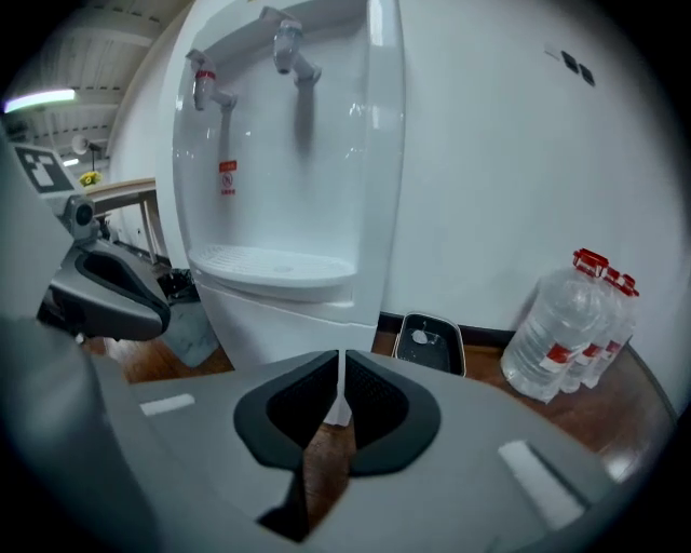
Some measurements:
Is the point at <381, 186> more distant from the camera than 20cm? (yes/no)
No
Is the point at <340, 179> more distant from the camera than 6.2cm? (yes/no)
Yes
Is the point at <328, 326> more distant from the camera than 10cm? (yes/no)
Yes
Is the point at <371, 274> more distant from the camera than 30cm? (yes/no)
No
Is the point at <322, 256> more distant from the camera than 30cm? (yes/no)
No
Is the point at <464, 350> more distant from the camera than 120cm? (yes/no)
No
